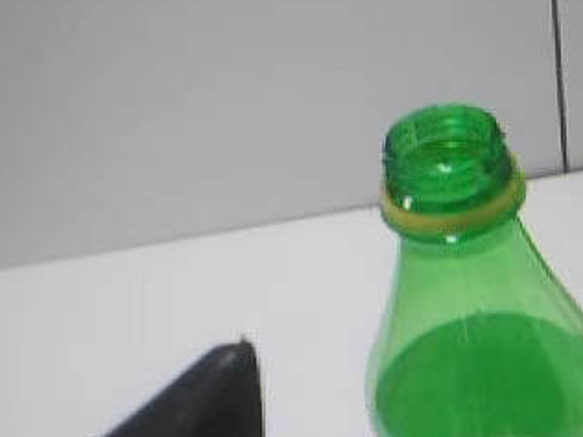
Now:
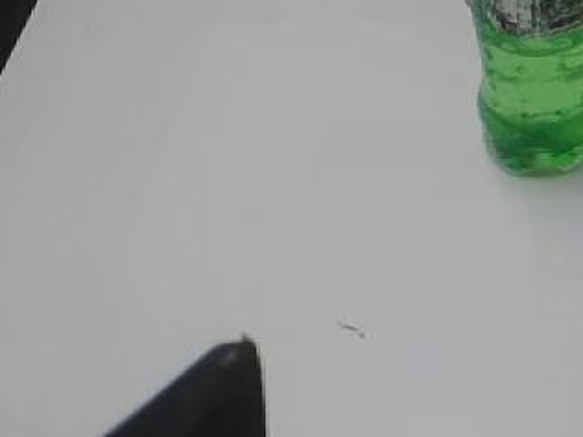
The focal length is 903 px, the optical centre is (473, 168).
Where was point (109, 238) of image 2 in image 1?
out of view
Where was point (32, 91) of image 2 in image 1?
out of view
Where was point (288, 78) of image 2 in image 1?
out of view
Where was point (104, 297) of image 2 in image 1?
out of view
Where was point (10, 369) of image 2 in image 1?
out of view
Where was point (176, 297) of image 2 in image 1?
out of view
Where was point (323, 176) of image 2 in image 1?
out of view
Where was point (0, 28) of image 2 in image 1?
out of view
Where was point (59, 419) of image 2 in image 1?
out of view
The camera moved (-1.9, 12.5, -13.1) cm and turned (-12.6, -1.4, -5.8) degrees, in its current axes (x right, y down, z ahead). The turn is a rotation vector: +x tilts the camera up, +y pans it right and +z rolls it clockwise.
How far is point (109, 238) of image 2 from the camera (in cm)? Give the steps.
In image 1: out of view, so can't triangulate
Depth ≈ 45.6 cm
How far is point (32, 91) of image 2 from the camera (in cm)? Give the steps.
In image 1: out of view, so can't triangulate
Depth ≈ 53.6 cm
